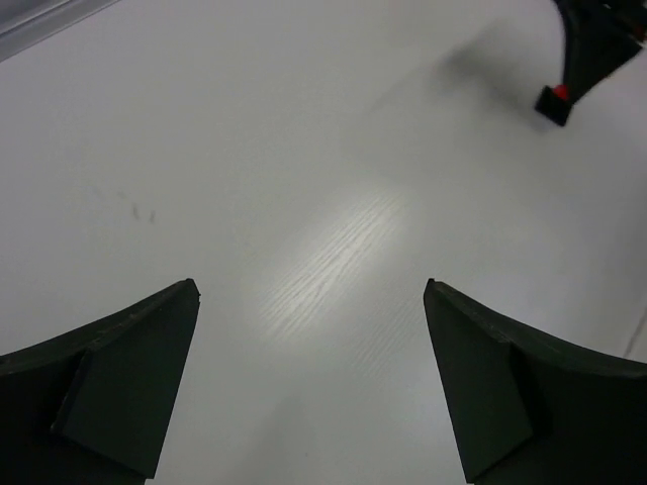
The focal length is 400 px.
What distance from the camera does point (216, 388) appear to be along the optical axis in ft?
1.127

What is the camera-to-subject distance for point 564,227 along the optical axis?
1.556ft

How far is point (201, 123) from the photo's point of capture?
423 millimetres

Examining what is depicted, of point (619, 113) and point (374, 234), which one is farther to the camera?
point (619, 113)

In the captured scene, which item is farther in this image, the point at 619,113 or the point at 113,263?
the point at 619,113

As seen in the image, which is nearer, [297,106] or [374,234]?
[374,234]

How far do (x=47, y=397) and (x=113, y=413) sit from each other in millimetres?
25

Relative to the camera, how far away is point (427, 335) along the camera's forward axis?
0.396 m

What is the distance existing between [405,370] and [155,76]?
1.336 feet

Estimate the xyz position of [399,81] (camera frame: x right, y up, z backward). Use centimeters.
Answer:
(9.1, 20.3, -49.6)

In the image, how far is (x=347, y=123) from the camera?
0.460m

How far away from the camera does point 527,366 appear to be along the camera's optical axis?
0.249 ft

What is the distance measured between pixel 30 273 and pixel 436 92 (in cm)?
48.1

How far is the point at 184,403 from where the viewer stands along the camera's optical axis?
0.335m

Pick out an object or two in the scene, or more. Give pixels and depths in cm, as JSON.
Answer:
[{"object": "worktop", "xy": [302, 151], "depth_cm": 43.6}]

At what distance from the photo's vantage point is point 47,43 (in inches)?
16.44

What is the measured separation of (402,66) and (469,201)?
0.197 m

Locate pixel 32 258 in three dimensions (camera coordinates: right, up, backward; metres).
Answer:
(-0.261, -0.014, -0.348)
